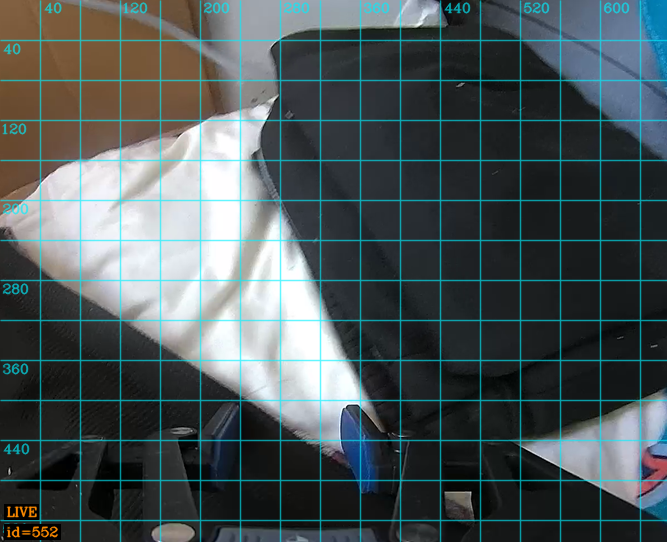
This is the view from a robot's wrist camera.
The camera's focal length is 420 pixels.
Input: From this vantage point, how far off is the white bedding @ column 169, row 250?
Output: about 21 centimetres
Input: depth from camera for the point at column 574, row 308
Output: about 15 centimetres
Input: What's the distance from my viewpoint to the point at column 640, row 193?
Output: about 18 centimetres
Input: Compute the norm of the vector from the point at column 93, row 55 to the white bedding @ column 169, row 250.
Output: about 17 centimetres
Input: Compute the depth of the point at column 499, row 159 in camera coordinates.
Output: about 18 centimetres
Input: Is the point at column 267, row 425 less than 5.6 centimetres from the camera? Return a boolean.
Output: false
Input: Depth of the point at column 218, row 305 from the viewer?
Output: about 19 centimetres
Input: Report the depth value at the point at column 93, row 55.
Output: about 24 centimetres
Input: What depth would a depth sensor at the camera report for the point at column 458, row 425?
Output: about 15 centimetres
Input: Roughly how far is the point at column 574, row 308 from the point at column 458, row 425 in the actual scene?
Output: about 7 centimetres
